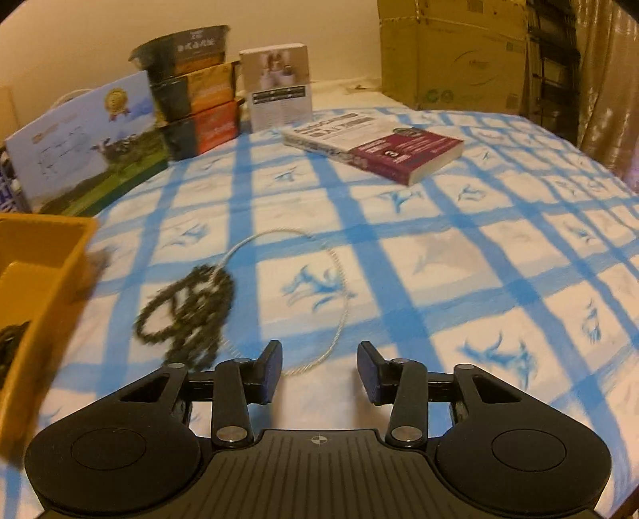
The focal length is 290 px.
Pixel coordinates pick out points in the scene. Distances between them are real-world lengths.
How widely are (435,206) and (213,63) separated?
0.483 metres

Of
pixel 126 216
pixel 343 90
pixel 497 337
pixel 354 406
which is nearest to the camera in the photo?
pixel 354 406

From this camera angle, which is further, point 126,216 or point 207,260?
point 126,216

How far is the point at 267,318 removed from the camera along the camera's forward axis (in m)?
0.217

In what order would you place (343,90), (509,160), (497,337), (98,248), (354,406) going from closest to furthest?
(354,406) → (497,337) → (98,248) → (509,160) → (343,90)

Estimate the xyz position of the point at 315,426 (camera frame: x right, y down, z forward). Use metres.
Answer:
(-0.002, 0.086, 0.156)

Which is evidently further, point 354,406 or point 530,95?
point 530,95

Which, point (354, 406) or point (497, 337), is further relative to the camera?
point (497, 337)

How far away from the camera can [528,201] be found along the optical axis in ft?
1.051

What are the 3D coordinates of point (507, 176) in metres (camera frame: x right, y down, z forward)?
(0.289, -0.153, 0.373)

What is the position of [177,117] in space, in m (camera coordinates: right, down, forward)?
(-0.260, -0.291, 0.449)

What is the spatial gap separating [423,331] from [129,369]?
22.1 cm

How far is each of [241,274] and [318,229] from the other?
0.089 meters

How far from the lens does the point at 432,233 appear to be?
10.91 inches

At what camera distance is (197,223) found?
32.1cm

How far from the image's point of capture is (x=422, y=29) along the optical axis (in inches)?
20.11

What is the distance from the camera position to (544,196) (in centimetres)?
33.1

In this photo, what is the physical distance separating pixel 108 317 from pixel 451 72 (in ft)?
2.870

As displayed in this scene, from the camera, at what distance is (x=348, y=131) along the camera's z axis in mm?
462

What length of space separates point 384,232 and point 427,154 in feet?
0.607

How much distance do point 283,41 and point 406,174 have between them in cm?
96.0

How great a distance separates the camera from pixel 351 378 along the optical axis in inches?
6.99

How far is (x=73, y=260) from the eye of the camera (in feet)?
0.700
